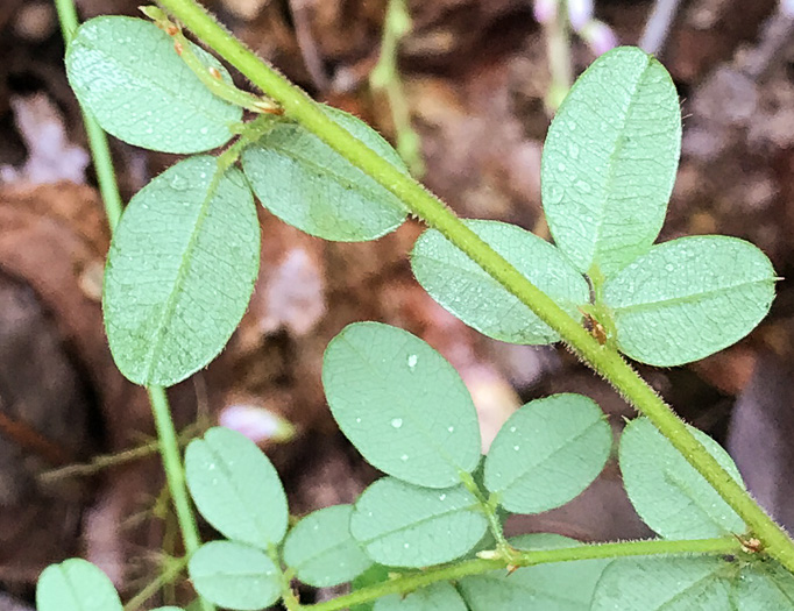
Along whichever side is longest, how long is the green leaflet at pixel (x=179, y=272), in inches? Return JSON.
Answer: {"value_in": 0.7}
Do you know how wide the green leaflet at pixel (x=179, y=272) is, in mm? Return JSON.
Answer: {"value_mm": 11}
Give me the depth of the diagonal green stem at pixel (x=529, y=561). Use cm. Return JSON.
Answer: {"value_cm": 8.9}
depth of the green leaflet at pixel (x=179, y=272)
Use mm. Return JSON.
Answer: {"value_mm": 86}
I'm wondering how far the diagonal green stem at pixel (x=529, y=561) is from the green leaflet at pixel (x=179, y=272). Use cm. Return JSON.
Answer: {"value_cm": 3.3}
